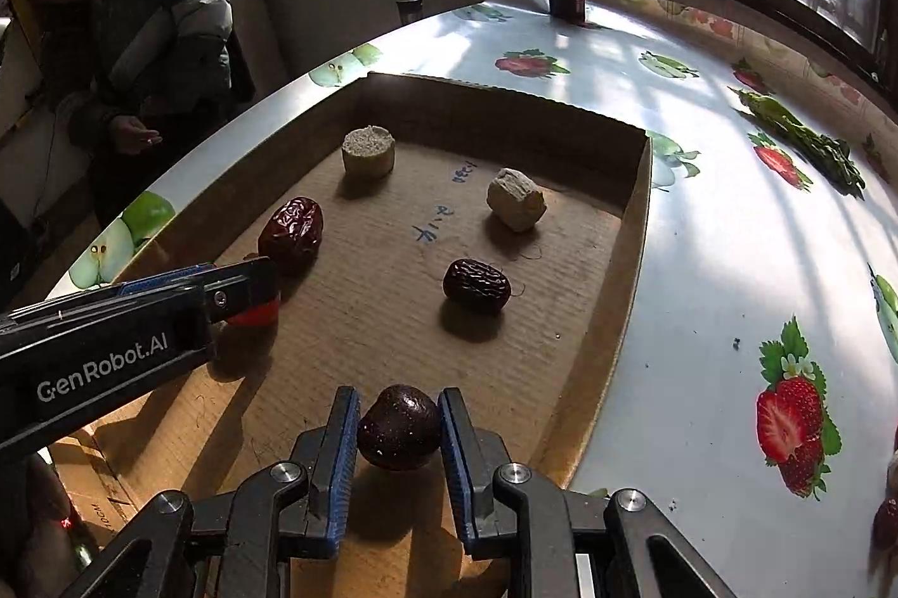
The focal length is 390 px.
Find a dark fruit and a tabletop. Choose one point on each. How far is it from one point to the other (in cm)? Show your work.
Dark fruit: pixel (399, 434), depth ≈ 10.4 cm
Tabletop: pixel (711, 253), depth ≈ 16.1 cm
Gap across the image ≈ 18.5 cm
Depth gap = 16.1 − 10.4 = 5.7 cm
Straight-line distance = √(gap across the image² + depth gap²) = √(18.5² + 5.7²) = 19.4 cm
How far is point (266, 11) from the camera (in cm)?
140.6
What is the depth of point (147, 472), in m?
0.137
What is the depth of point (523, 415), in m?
0.133
